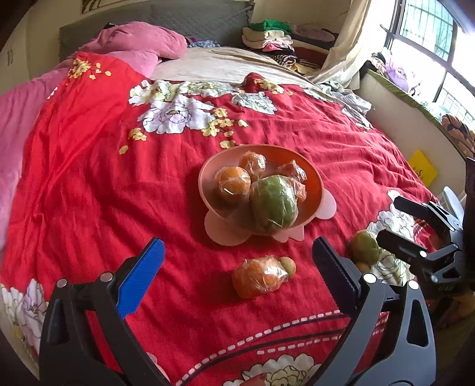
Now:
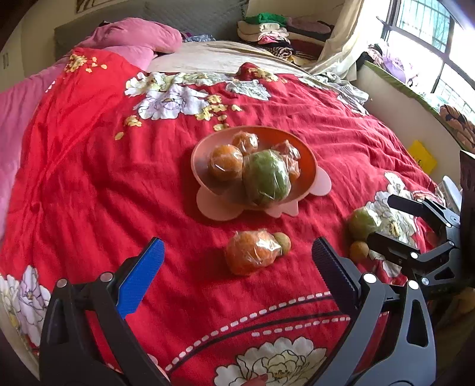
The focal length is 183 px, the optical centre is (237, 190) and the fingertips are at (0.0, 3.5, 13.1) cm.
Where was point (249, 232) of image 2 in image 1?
[258, 261]
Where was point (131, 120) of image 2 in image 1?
[135, 134]
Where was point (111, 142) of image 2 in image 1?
[115, 157]
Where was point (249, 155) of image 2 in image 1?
[257, 180]
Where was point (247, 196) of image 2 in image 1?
[254, 220]
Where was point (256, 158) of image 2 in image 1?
[265, 184]
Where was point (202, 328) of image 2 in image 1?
[210, 347]
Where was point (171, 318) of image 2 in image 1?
[180, 337]
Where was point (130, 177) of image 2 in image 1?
[136, 196]
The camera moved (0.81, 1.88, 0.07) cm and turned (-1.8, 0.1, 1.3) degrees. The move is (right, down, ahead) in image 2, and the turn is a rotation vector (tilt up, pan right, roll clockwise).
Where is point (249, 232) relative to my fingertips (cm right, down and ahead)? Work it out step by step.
Same point in image 1: (258, 261)
Lens distortion: too large to triangulate
Depth by eye ~ 14.0 cm
Right of the camera = (x - centre x) * depth / focal length = (249 - 237) * 14.0 / 183 = 0.9 cm
Down from the camera = (y - centre y) * depth / focal length = (232 - 190) * 14.0 / 183 = 3.2 cm
Offset = (right, down, depth) - fingertips = (0.9, 3.2, 14.0) - (0.0, 3.5, 13.1) = (0.9, -0.3, 0.9) cm
If I closed now, would that point be between the fingertips? maybe
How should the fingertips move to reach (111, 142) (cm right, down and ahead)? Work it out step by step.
Same point in image 1: (115, 157)
Lens distortion: too large to triangulate
Depth by eye ~ 21.6 cm
Right of the camera ~ -18.5 cm
Down from the camera ~ -7.0 cm
Offset = (right, down, depth) - fingertips = (-18.5, -7.0, 21.6) - (0.0, 3.5, 13.1) = (-18.5, -10.5, 8.5) cm
If I closed now, would that point be between the fingertips? no
